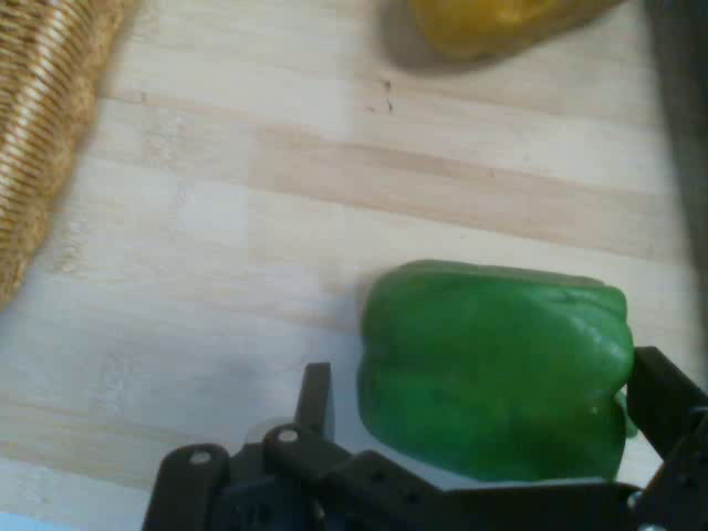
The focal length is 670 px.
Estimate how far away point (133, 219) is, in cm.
25.2
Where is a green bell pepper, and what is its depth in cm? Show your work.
Position in the image: (495, 370)
Endpoints: (361, 361), (624, 384)
Apparent size = sqrt((624 - 361)^2 + (384 - 361)^2) = 264 px
Actual size ≈ 6.8 cm
Depth = focal length * actual size / apparent size = 670 * 6.8 / 264 = 17.3 cm
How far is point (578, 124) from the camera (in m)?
0.245
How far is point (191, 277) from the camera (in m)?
0.249
